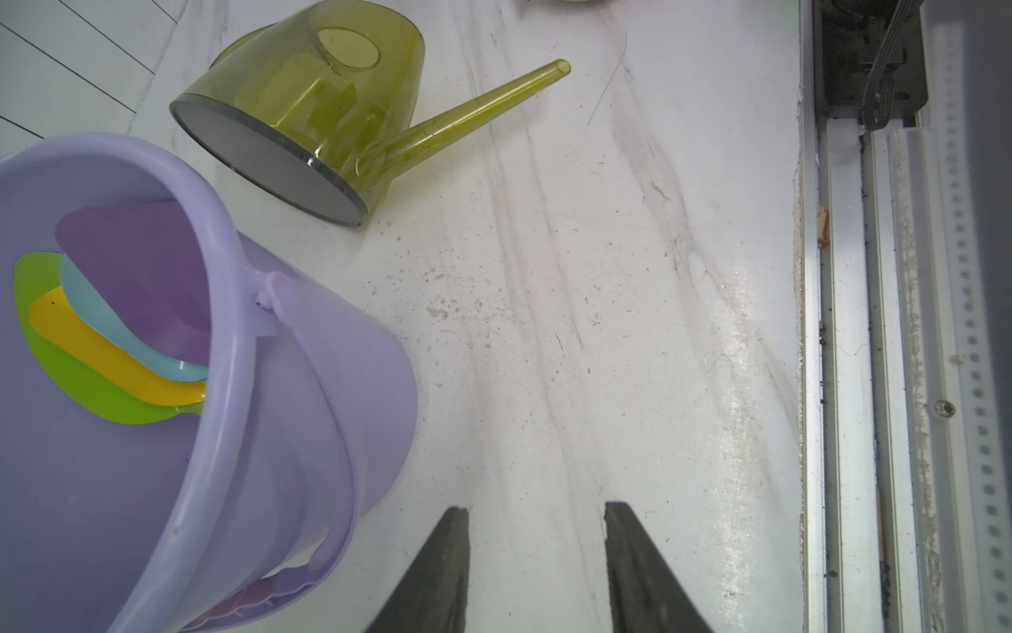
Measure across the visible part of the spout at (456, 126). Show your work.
Real size: about 15.6 cm
Edges: (358, 172), (554, 82)
Size in pixels = sqrt((554 - 358)^2 + (172 - 82)^2) = 216 px
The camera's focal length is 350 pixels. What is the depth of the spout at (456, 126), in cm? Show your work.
Depth = focal length * real size / size in pixels = 350 * 15.6 / 216 = 25.3 cm
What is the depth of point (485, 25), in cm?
34.4
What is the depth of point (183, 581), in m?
0.101
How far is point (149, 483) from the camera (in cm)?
21.4
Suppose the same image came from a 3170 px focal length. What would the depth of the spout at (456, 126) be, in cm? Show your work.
Depth = focal length * real size / size in pixels = 3170 * 15.6 / 216 = 228.9 cm
